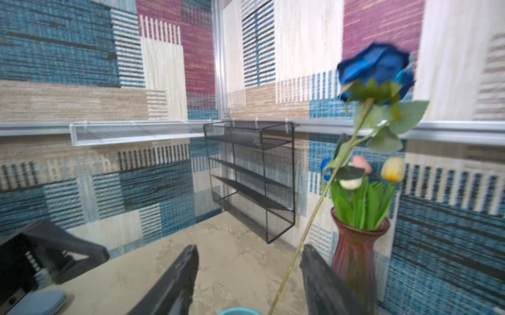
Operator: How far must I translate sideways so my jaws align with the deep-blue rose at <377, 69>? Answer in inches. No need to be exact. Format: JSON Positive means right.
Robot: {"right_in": 5}
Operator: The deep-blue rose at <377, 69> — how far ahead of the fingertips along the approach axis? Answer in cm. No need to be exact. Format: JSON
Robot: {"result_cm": 12}
